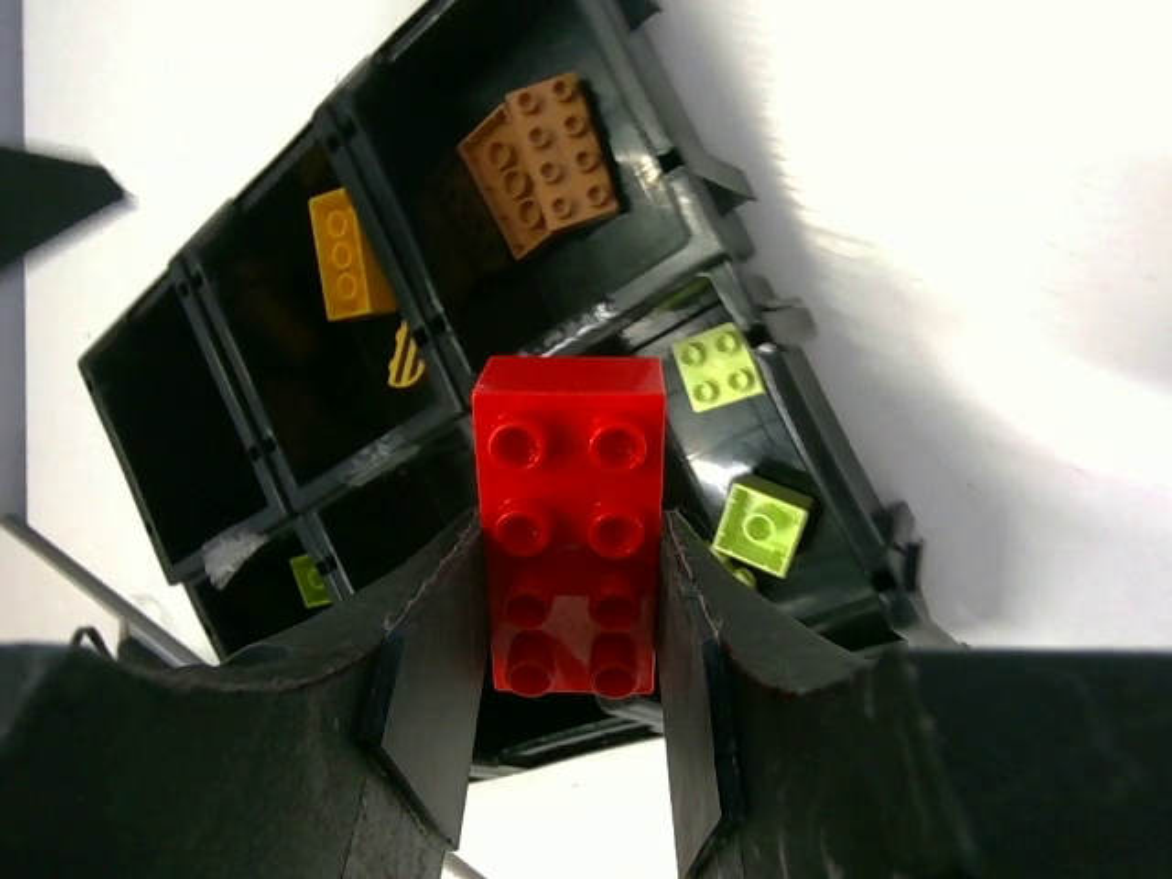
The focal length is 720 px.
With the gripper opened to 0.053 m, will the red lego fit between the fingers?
Yes.
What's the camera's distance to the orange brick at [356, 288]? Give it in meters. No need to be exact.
0.37 m.
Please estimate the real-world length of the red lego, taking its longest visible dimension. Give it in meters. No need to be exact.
0.07 m.
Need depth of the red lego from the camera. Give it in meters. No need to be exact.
0.12 m.
